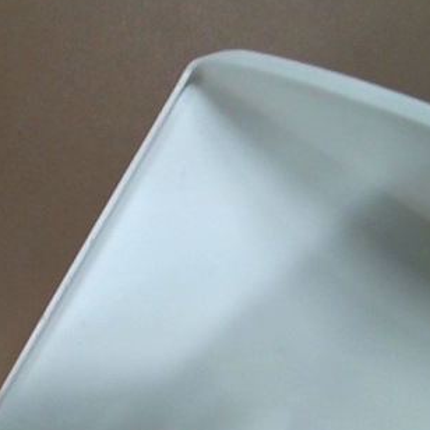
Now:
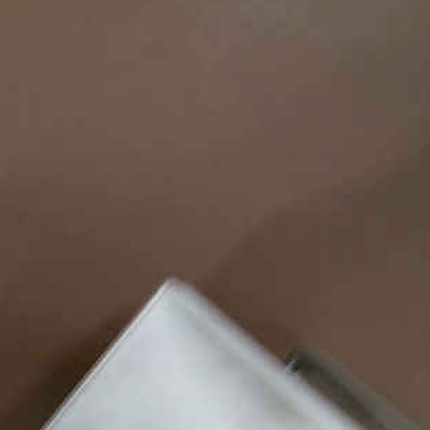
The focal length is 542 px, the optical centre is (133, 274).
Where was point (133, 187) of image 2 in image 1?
[113, 62]
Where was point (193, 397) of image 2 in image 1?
[283, 277]
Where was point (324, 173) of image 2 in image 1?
[375, 6]
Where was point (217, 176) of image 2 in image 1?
[227, 30]
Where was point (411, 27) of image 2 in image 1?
out of view
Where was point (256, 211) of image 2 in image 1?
hidden
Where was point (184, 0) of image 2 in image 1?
out of view
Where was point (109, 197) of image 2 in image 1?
[81, 81]
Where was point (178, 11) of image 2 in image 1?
out of view
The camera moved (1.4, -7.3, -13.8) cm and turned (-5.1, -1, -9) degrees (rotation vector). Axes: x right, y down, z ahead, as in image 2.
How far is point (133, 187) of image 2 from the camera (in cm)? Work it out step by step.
Match in image 1: (113, 62)
Lens distortion: small
Without the rotation = (113, 62) rotated by (5.1, 1, 9) degrees = (160, 5)
Disparity in y = 5 − 187 = -182 px
Pixels from centre = 5 − 274 = -269 px
Depth = (focal length × move down − pixels from centre × move ahead) / disparity = (542 × (-7.3) − (-269) × (-13.8)) / (-182) = (-3956.6 − 3712.2) / (-182) = -7668.8 / (-182) = 42.1 cm
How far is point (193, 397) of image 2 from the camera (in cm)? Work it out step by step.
Match in image 1: (283, 277)
Lens distortion: small
Without the rotation = (283, 277) rotated by (5.1, 1, 9) degrees = (295, 253)
Disparity in y = 253 − 397 = -144 px
Pixels from centre = 253 − 274 = -21 px
Depth = (focal length × move down − pixels from centre × move ahead) / disparity = (542 × (-7.3) − (-21) × (-13.8)) / (-144) = (-3956.6 − 289.8) / (-144) = -4246.4 / (-144) = 29.5 cm
